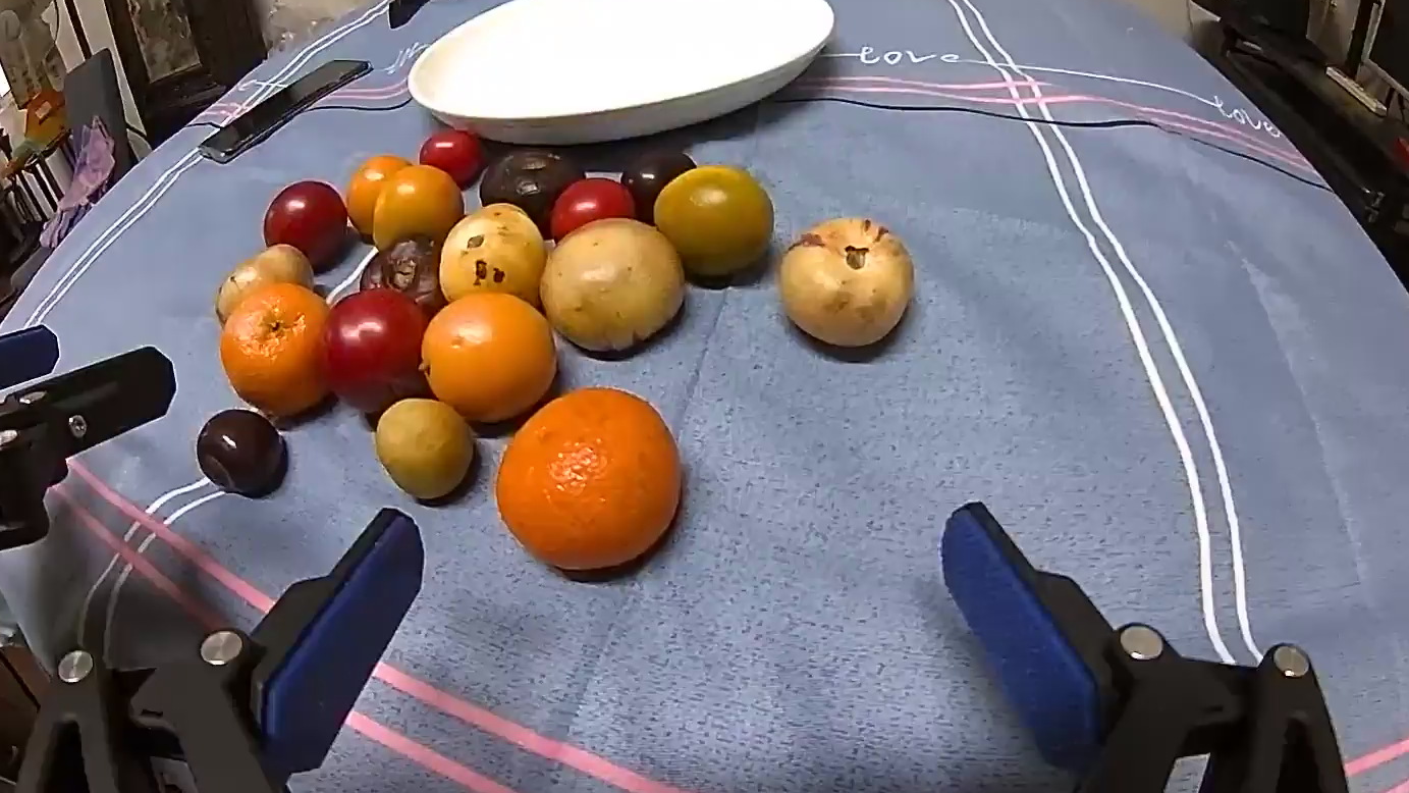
**Question:** If you extend the line from the tan fruit located at (847, 280) through the mandarin located at (589, 479) beyond the mandarin located at (589, 479), does it keep heading right or left horizontally?
**Answer:** left

**Question:** Rotate this image 180 degrees: would the tan fruit located at (847, 280) then appear lower than the mandarin located at (589, 479)?
**Answer:** yes

**Question:** If a banner gradually covered the image from the bottom up, which of the tan fruit located at (847, 280) or the mandarin located at (589, 479) would be hidden first?
**Answer:** the mandarin

**Question:** If the tan fruit located at (847, 280) slid into the mandarin located at (589, 479), which way would the mandarin located at (589, 479) get knocked from the camera's view, right or left?
**Answer:** left

